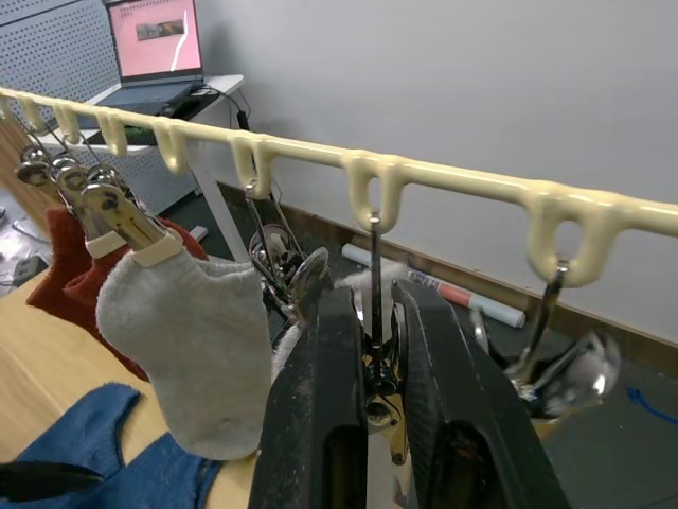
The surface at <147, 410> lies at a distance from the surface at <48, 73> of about 150.1 centimetres.
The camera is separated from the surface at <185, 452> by 31.9 centimetres.
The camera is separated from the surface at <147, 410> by 36.5 centimetres.
